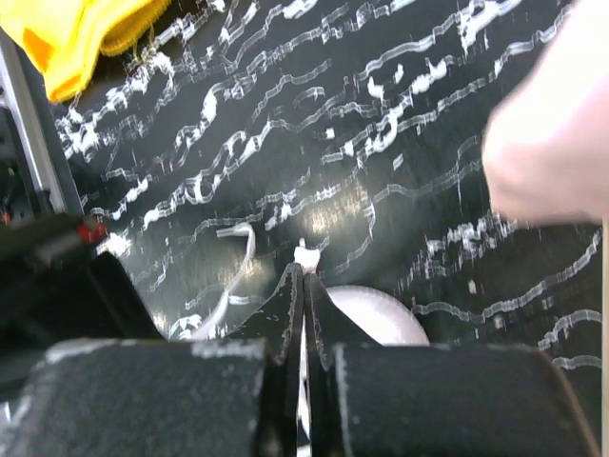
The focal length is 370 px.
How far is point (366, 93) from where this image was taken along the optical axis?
28.9 centimetres

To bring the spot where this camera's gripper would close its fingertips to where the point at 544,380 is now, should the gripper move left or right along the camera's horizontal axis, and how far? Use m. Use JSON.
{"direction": "right", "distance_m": 0.022}

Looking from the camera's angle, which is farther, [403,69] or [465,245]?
[403,69]

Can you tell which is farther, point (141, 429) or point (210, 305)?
point (210, 305)

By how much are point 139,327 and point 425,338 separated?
0.550 feet

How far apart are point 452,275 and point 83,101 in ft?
1.347

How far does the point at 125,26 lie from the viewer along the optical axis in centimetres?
36.2

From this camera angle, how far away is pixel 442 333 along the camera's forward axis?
251 millimetres

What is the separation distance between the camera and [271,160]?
31.1cm

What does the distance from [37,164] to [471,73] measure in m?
0.442

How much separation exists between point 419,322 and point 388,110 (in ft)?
0.514

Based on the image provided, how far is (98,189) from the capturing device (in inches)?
14.86

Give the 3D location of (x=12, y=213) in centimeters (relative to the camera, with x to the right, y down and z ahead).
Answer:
(-32.6, -2.1, 40.6)

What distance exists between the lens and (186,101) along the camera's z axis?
35.0 centimetres

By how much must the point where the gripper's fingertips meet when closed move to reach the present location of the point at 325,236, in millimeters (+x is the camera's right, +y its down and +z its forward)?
(15, -16, 138)

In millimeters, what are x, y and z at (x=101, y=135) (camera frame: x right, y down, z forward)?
(-216, -101, 385)

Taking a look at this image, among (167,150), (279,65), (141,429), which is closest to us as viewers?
(141,429)

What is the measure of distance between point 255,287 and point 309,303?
0.202 meters

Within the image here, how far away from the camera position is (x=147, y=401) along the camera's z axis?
0.102 feet

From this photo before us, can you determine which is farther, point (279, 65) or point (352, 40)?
point (279, 65)

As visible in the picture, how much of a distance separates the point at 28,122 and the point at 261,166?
31.1 centimetres

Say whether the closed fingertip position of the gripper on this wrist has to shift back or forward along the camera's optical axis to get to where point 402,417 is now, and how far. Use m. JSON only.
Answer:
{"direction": "back", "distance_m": 0.115}

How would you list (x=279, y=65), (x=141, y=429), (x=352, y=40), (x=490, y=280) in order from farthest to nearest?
(x=279, y=65), (x=352, y=40), (x=490, y=280), (x=141, y=429)

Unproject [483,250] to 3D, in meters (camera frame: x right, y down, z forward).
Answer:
(0.117, 0.012, 0.248)

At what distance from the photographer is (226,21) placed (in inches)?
13.54

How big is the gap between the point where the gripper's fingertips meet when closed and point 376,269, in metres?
0.133

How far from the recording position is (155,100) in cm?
36.4
